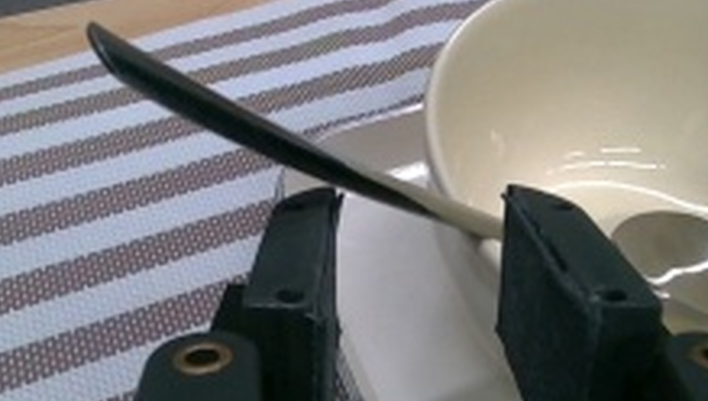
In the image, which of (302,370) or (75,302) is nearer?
(302,370)

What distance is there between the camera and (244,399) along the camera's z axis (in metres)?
0.06

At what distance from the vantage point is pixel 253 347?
0.236ft

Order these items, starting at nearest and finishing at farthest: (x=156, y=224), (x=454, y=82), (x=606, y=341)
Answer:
1. (x=606, y=341)
2. (x=454, y=82)
3. (x=156, y=224)

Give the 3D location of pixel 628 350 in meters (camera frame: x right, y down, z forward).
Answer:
(0.028, 0.015, 0.071)

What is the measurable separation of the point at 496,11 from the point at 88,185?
13.0cm

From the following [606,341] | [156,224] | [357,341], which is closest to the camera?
[606,341]

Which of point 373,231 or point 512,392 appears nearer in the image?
point 512,392

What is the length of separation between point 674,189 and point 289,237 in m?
0.15

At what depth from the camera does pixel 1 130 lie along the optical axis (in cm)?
22.7

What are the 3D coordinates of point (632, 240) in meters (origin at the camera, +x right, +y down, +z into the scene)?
(0.075, 0.011, 0.191)

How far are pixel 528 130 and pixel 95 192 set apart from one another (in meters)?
0.13

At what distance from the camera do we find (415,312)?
0.19 meters

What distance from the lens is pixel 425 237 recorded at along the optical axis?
8.09 inches

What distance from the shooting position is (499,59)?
0.17m

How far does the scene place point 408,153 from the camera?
0.725ft

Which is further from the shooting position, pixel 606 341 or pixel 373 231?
pixel 373 231

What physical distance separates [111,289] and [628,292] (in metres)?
0.15

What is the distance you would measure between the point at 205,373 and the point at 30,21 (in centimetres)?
27.6

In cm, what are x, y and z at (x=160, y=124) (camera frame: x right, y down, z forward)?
(-6.4, -2.5, 23.1)

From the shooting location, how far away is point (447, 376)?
7.01 inches

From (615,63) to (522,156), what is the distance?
0.118 feet

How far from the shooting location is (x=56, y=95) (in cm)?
24.1
